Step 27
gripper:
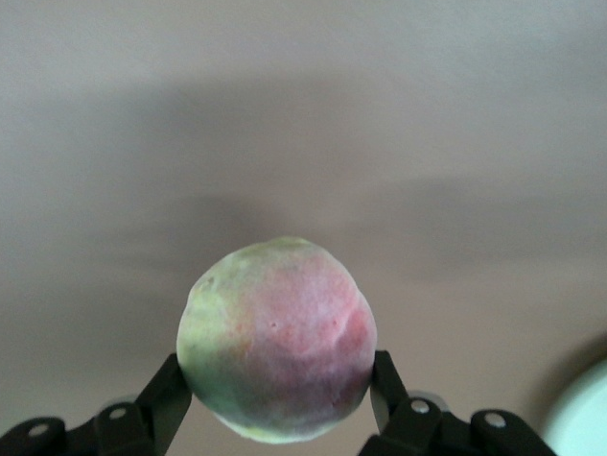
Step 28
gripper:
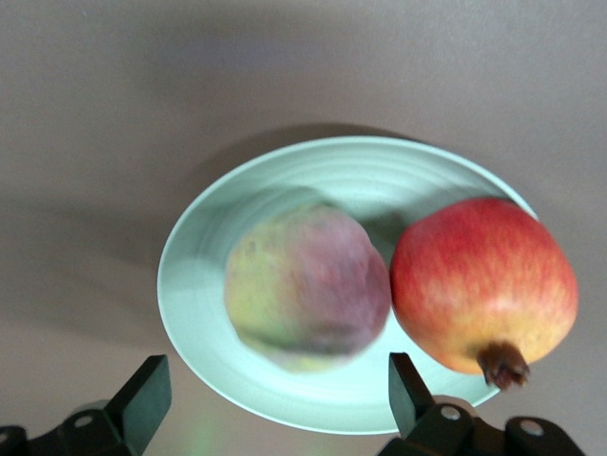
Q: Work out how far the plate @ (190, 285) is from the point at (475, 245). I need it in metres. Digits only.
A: 0.156
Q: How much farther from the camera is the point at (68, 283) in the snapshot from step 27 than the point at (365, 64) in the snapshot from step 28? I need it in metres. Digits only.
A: 0.137
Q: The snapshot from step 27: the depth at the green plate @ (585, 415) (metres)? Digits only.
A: 0.296
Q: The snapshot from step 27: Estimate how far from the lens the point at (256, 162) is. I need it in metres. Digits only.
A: 0.244
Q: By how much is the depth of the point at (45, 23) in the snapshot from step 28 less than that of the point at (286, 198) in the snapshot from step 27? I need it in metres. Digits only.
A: 0.089
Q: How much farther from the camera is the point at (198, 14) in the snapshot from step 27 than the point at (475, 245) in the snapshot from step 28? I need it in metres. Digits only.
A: 0.057
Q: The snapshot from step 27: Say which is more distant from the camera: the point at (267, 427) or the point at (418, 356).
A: point at (418, 356)
